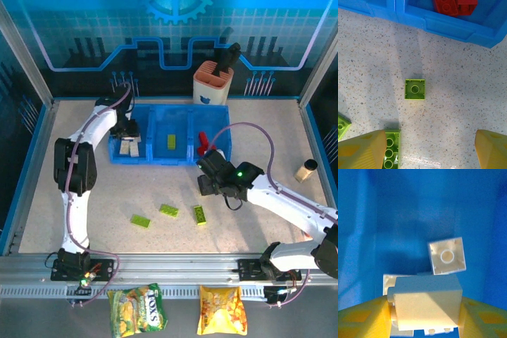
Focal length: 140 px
Report the depth value at the surface at (399, 159).
[A] 140.8 cm
[B] 76.4 cm
[C] 22.5 cm
[D] 41.5 cm
[C] 22.5 cm
Estimate the distance that separates the surface at (427, 48) and the small square brick located at (414, 89).
[A] 33.1 cm
[B] 12.6 cm
[C] 20.4 cm
[D] 7.7 cm
[D] 7.7 cm
Estimate the camera's range to the surface at (427, 48).
[A] 13.9 cm
[B] 42.0 cm
[C] 24.2 cm
[C] 24.2 cm
Determine whether the small square brick located at (414, 89) is positioned at a distance of less than 10 cm from the camera.
[A] No
[B] Yes
[A] No
